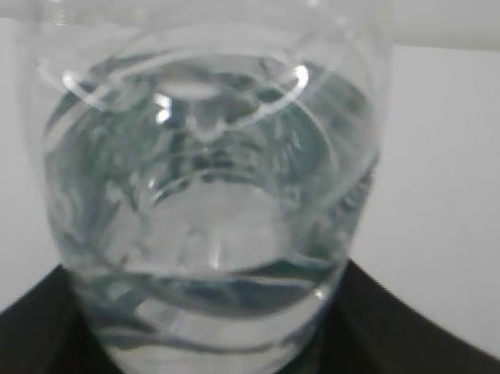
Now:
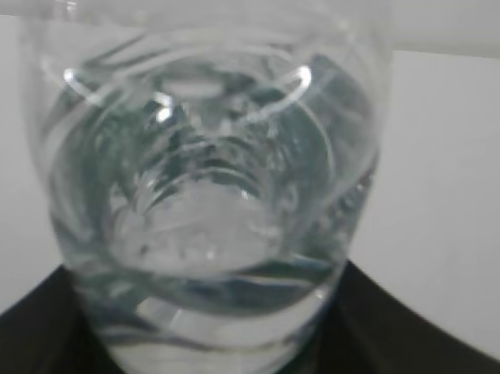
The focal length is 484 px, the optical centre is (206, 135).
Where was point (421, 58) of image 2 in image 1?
[418, 57]
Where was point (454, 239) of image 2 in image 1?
[477, 293]
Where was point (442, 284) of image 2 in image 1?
hidden
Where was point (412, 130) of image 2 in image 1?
[413, 145]
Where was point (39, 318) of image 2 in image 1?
on the gripper
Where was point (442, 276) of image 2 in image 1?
hidden
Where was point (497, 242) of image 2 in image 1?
out of view
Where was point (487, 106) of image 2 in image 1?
out of view
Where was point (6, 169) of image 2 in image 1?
out of view
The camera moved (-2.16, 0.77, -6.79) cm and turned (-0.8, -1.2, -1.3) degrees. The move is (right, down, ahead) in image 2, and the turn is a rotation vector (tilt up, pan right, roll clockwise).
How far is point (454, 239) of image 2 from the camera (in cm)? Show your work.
Same point in image 1: (477, 293)
Lens distortion: small
Without the rotation = (477, 293) rotated by (0.8, 1.2, 1.3) degrees = (486, 294)
Disparity in y = 294 - 239 = 55 px
Pixels from centre = 294 - 135 = 159 px
Depth = (focal length * move down - pixels from centre * move ahead) / disparity = (484 * 0.77 - 159 * (-6.79)) / 55 = (372.68 - (-1079.61)) / 55 = 1452.29 / 55 = 26.4 cm
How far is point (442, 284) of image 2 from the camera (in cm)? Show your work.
Same point in image 1: hidden, so can't triangulate
Estimated depth ~ 24.4 cm
